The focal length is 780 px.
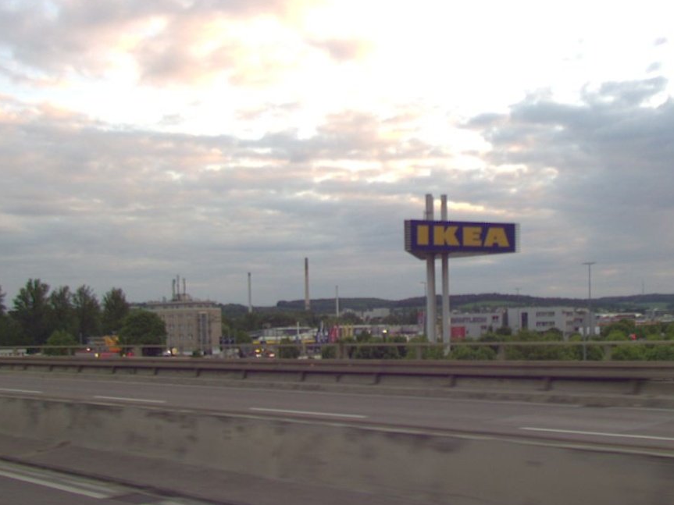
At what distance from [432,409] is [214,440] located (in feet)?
21.7

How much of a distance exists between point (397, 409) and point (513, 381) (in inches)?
135

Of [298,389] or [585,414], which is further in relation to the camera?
[298,389]

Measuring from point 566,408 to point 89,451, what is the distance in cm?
824

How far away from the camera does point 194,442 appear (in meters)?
8.43

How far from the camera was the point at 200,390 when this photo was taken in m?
21.1

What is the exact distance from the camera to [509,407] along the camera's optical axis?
46.4 feet

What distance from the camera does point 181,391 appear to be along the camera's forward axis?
2114 centimetres

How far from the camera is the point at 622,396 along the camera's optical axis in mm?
13977

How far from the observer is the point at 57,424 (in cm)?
1069

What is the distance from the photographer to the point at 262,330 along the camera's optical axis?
232 feet

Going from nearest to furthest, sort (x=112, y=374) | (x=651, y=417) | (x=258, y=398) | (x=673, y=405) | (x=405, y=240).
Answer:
(x=651, y=417) < (x=673, y=405) < (x=258, y=398) < (x=112, y=374) < (x=405, y=240)

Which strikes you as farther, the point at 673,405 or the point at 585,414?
the point at 673,405

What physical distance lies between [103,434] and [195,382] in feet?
44.8

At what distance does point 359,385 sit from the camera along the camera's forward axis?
1881 cm

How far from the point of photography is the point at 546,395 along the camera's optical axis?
15.1 metres

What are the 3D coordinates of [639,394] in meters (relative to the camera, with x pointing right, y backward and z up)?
(5.60, -13.99, -2.56)

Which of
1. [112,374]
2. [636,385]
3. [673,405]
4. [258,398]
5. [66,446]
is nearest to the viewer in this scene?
[66,446]

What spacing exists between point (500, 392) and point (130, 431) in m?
8.72

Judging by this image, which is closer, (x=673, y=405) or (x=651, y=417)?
(x=651, y=417)

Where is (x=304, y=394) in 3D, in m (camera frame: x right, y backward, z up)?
(-0.78, -18.59, -3.35)

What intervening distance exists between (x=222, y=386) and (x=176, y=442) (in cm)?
1392

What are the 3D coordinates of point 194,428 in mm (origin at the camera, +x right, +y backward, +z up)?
(-1562, -8493, -1881)
